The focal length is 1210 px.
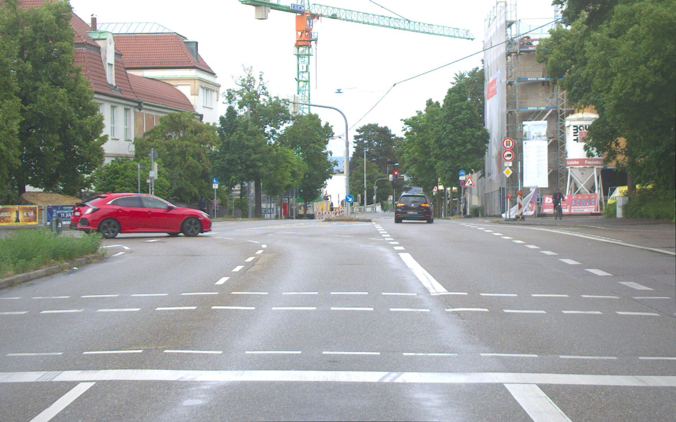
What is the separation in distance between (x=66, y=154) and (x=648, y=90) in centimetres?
3396

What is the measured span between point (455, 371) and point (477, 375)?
25 centimetres

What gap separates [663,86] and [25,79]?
1208 inches

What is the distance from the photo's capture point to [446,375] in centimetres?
964

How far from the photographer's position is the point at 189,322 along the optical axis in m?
13.0

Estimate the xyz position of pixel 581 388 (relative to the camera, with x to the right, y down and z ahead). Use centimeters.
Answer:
(186, 137, 913)

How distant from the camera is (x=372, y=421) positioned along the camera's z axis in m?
7.72

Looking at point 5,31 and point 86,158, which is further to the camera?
point 86,158

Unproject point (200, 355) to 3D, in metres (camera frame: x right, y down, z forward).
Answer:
(-1.20, 1.30, 10.65)

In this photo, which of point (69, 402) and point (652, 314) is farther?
point (652, 314)

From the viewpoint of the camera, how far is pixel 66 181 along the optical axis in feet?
231

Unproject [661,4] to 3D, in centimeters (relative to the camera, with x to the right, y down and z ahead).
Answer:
(1197, -741, 4438)

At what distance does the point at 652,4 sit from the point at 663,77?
2.74 meters

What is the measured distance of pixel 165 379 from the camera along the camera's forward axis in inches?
364

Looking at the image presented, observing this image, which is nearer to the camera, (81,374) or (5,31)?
(81,374)

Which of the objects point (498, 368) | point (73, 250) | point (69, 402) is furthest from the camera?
point (73, 250)

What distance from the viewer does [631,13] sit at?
47500 mm

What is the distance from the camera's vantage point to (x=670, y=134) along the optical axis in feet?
162

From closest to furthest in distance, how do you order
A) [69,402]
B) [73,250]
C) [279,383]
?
[69,402] → [279,383] → [73,250]

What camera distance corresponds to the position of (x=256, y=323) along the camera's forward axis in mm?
13155

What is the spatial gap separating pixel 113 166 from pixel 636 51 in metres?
40.5

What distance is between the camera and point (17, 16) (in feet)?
191

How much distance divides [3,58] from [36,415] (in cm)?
5210
